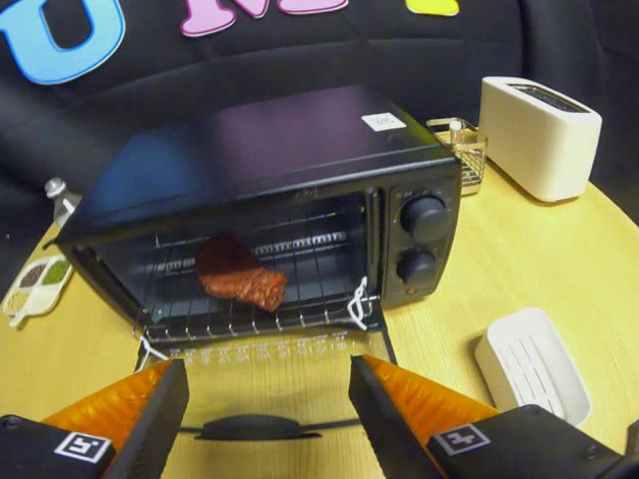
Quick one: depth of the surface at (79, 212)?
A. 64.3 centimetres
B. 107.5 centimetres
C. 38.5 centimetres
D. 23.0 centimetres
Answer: D
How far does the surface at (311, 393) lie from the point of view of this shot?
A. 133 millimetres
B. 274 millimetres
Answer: B
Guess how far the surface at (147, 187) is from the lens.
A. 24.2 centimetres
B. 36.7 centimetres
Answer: A
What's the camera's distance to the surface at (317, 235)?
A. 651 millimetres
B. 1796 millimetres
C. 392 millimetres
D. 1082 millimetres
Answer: C
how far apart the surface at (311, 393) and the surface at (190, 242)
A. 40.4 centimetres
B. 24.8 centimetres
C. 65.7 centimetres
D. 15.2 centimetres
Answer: B
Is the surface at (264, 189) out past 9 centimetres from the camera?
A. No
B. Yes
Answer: B
